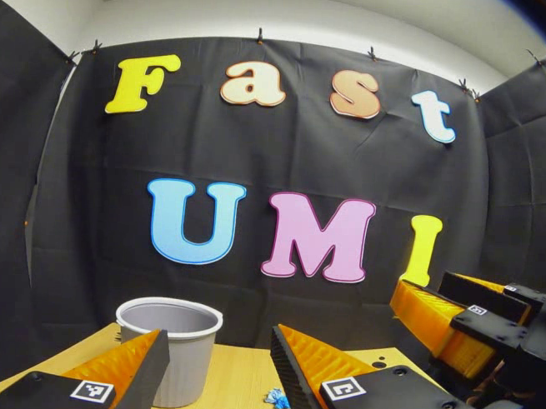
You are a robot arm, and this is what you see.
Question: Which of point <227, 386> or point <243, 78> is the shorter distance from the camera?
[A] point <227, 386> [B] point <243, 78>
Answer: A

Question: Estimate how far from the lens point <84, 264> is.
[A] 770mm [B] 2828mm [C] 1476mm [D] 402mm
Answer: A

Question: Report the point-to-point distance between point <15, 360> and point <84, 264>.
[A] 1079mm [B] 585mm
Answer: B

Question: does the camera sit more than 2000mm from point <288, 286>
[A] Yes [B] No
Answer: B

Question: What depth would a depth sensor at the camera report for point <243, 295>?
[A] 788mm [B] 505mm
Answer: A

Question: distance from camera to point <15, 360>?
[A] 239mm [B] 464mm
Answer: B

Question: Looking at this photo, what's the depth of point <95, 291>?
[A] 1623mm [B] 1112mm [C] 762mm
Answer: C

